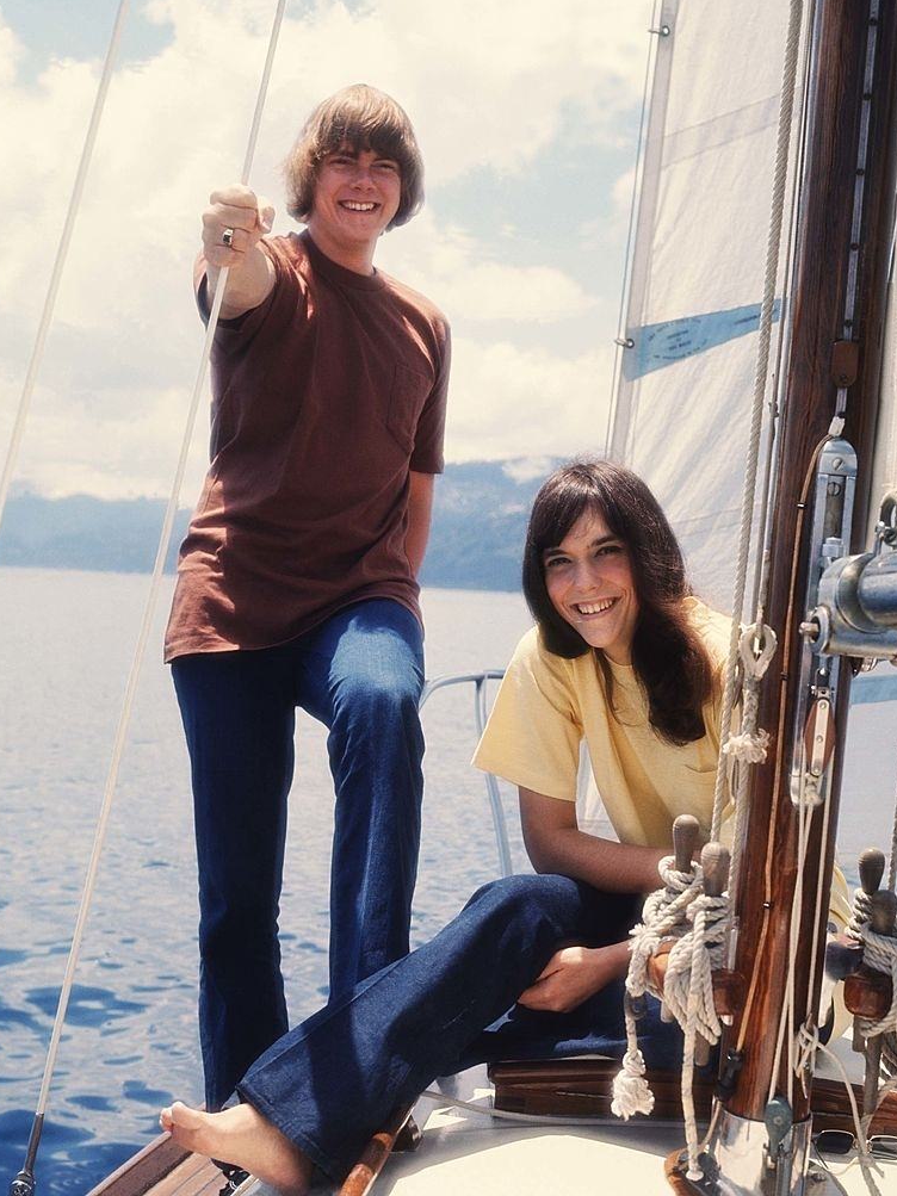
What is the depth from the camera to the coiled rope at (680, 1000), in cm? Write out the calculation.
Opposite edges: (727, 892), (692, 1180)
Real span across the line of sight ≈ 26.9 cm
Span in the image = √((727 - 692)² + (1180 - 892)²) = 290 px
Focal length ≈ 1310 px
Distance from the camera = focal length × real span / span in the image = 1310 × 26.9 / 290 = 121.5 cm
